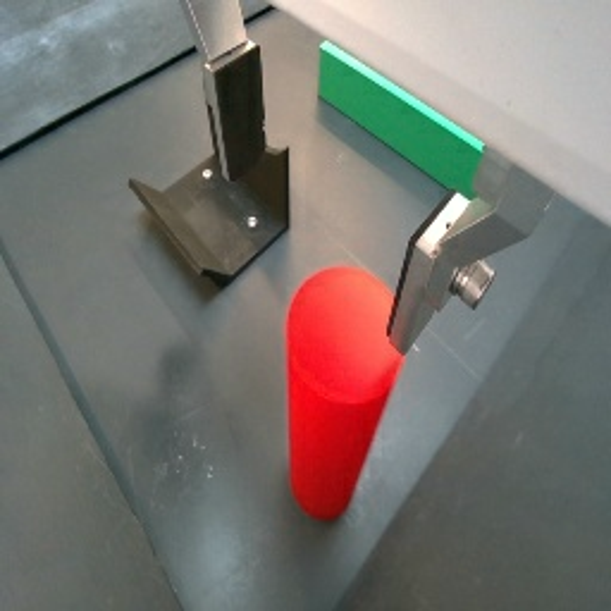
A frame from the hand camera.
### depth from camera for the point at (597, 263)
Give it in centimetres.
32.2 centimeters

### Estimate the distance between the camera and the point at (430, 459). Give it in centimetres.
28.1 centimeters

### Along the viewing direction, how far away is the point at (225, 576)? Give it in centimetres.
24.6 centimeters

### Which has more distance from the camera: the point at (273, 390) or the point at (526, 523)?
The point at (273, 390)

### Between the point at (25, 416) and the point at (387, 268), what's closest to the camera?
The point at (25, 416)

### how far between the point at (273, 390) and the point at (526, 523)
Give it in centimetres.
18.2 centimeters

